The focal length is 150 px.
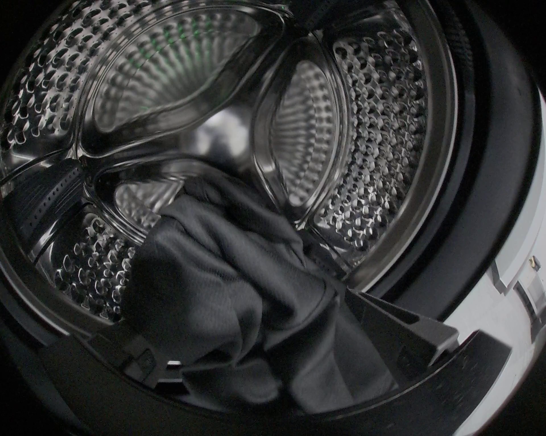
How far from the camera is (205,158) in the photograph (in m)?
0.193

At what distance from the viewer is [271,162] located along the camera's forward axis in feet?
0.793

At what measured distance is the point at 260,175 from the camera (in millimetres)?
238

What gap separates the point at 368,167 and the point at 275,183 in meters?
0.184

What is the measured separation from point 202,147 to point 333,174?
0.270 metres

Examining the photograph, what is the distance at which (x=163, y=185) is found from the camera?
205 millimetres

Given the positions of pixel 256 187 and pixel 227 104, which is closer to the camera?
pixel 227 104

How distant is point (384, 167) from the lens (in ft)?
0.716

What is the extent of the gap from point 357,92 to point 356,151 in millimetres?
118

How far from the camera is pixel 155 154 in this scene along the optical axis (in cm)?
16.6

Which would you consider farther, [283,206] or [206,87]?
[283,206]

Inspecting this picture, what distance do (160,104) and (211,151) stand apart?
9.8cm

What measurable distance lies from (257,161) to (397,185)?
0.237 m

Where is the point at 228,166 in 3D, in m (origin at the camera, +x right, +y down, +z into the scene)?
(-0.067, -0.077, 0.212)

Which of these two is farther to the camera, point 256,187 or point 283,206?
point 283,206

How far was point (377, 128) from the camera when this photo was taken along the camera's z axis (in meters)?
0.204

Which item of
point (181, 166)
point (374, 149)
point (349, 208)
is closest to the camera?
point (181, 166)

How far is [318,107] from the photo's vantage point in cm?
24.5

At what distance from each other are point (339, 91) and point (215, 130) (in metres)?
0.244

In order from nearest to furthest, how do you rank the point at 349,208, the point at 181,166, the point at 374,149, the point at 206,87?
the point at 206,87
the point at 181,166
the point at 374,149
the point at 349,208

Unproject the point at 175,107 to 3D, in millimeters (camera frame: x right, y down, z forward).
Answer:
(-126, -143, 141)

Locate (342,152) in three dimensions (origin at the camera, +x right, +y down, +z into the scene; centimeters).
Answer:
(15.0, -14.1, 28.7)

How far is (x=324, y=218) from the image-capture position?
32.6cm
